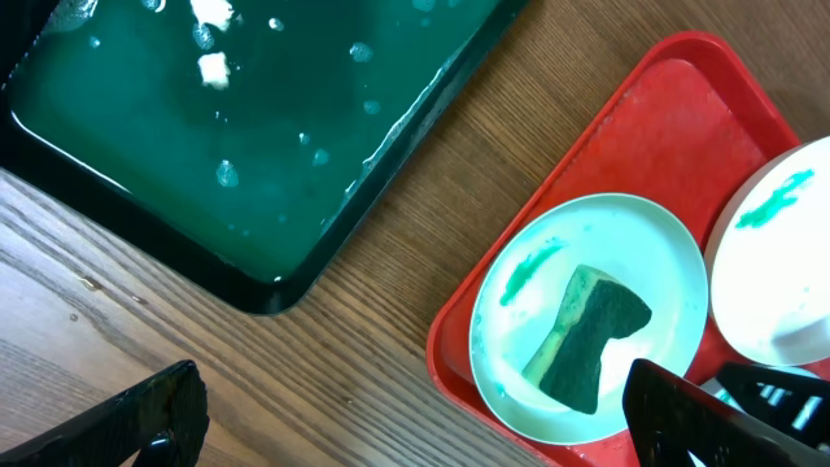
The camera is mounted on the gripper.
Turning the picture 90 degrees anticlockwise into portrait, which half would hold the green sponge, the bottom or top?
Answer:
top
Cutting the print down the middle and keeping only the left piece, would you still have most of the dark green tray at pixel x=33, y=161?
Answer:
yes
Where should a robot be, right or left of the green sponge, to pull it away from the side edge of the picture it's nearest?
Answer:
left
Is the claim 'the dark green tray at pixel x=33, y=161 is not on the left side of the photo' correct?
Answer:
no
